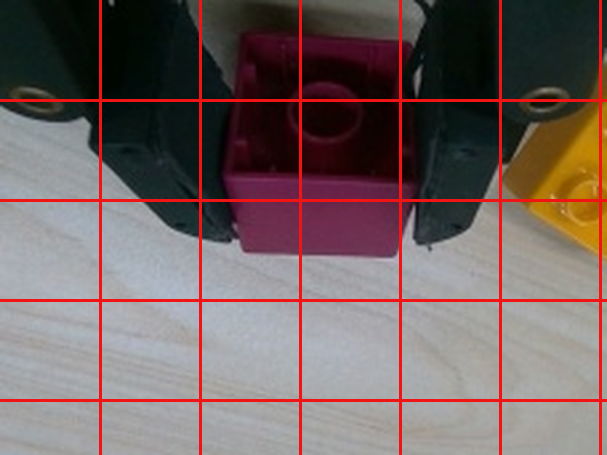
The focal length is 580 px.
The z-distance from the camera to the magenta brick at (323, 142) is 3.3 inches.
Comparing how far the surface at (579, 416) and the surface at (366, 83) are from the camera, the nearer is the surface at (366, 83).
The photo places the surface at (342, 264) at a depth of 5.2 inches.
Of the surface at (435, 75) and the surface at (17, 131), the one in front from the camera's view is the surface at (435, 75).
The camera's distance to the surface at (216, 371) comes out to 5.7 inches.
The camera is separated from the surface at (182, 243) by 5.2 inches.
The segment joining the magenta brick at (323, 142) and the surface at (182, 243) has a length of 2.3 inches.
